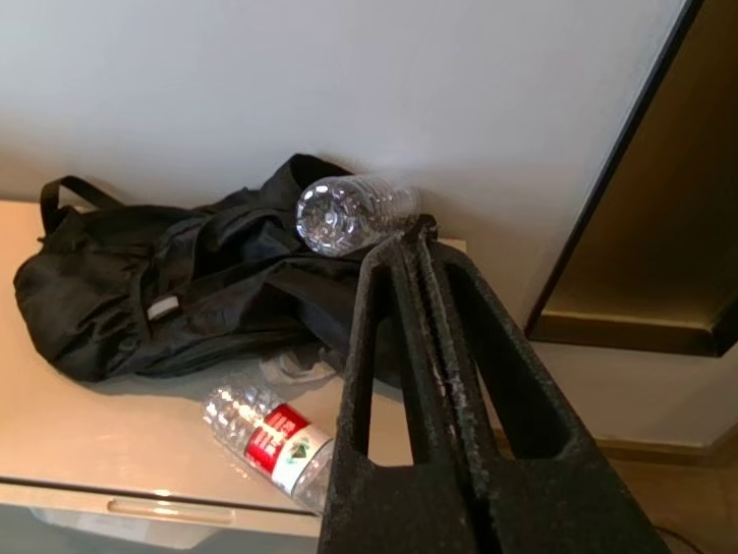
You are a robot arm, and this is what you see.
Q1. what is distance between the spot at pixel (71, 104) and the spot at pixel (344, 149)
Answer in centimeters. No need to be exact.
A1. approx. 29 cm

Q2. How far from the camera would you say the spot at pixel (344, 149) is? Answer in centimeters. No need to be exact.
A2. approx. 71 cm

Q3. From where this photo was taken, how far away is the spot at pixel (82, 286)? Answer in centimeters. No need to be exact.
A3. approx. 63 cm

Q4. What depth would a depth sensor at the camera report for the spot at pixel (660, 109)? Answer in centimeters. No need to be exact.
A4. approx. 65 cm

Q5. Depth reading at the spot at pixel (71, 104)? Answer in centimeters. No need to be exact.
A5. approx. 68 cm

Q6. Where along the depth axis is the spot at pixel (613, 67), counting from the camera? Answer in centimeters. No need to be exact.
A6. approx. 60 cm

